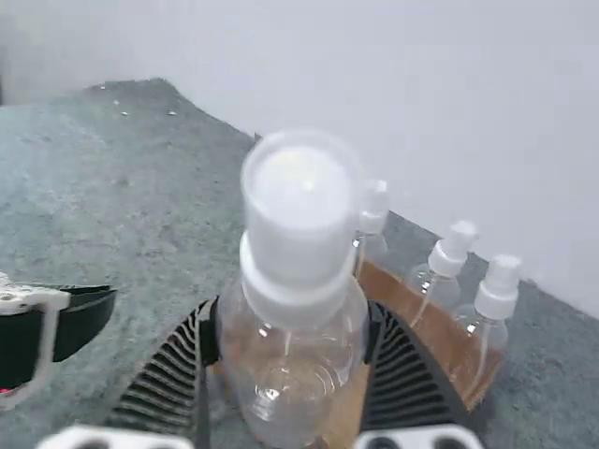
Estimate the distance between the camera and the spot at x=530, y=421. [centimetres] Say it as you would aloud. thirty-four centimetres
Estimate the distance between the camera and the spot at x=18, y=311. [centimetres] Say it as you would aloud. seventeen centimetres
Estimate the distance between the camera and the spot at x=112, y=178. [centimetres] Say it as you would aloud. fifty centimetres
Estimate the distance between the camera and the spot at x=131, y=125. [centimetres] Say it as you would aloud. sixty-one centimetres
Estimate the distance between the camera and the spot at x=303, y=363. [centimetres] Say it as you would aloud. eleven centimetres
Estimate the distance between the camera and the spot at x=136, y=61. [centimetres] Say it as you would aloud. seventy-six centimetres
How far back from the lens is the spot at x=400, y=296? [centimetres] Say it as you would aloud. thirty-eight centimetres
